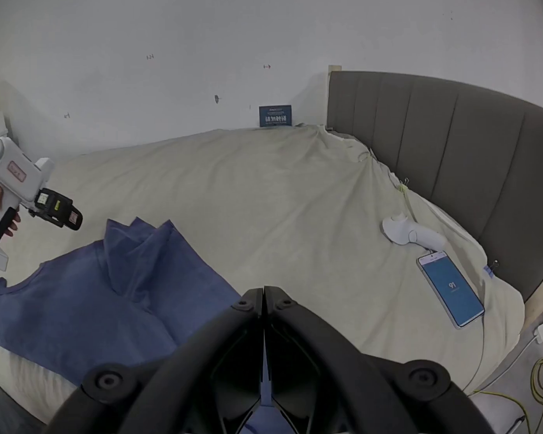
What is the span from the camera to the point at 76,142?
38.25 inches

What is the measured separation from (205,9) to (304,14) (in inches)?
19.95

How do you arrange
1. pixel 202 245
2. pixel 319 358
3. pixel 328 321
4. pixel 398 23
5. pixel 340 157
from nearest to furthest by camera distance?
pixel 319 358 < pixel 328 321 < pixel 202 245 < pixel 340 157 < pixel 398 23

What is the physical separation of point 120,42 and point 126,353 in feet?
4.380

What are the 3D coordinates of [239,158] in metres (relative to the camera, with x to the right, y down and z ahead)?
(-0.106, -0.193, 0.714)

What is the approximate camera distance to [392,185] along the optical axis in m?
0.505

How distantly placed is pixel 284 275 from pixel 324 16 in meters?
1.253

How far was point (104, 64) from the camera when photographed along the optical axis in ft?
2.518

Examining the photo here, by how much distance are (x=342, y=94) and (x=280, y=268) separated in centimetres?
82.6

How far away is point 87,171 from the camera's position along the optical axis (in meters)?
0.714

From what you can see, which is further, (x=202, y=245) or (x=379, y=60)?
(x=379, y=60)

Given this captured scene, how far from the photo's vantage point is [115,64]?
2.583 ft

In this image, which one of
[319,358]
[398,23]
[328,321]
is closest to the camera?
[319,358]

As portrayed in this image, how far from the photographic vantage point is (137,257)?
1.167 ft

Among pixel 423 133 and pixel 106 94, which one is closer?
pixel 423 133

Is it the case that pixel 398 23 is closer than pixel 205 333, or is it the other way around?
pixel 205 333

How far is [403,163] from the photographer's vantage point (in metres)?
0.521

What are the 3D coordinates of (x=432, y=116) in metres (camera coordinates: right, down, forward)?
(0.373, -0.221, 0.385)

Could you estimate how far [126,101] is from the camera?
36.32 inches

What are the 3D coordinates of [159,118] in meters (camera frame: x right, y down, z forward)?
(-0.609, -0.523, 1.020)

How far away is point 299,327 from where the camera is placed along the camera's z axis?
74mm

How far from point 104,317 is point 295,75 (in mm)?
1230

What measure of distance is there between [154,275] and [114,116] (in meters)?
1.130
